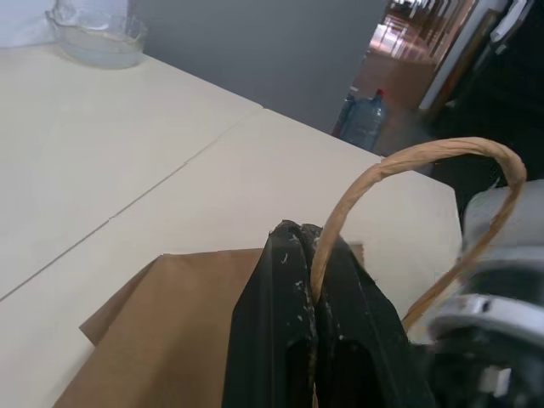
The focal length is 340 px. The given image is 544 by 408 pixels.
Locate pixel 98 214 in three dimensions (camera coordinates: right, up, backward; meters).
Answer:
(-0.172, -0.009, -0.329)

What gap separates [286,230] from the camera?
0.279 feet

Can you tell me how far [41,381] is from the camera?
0.208 m

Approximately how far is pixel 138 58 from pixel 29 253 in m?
0.491

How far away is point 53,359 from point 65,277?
0.229ft

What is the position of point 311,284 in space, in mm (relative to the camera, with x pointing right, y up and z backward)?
(8, -15, -65)

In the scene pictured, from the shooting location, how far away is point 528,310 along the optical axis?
0.419 ft

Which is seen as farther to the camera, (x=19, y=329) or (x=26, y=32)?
(x=26, y=32)

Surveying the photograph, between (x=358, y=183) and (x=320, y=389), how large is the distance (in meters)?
0.040

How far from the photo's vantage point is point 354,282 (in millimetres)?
65

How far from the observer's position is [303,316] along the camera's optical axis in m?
0.058

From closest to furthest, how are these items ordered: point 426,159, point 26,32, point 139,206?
point 426,159 → point 139,206 → point 26,32

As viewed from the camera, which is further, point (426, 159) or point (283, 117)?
point (283, 117)

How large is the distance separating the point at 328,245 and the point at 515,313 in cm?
10.8

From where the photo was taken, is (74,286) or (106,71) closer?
(74,286)

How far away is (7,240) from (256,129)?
383 millimetres

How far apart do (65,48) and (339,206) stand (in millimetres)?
674

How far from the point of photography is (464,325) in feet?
0.440

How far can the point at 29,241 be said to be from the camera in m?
0.285

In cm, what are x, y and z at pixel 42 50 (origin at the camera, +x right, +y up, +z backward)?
(-40.2, 27.2, -58.1)

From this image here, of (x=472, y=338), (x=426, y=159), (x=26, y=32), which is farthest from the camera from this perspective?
(x=26, y=32)

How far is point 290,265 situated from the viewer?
2.70 inches

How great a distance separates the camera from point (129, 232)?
322 mm
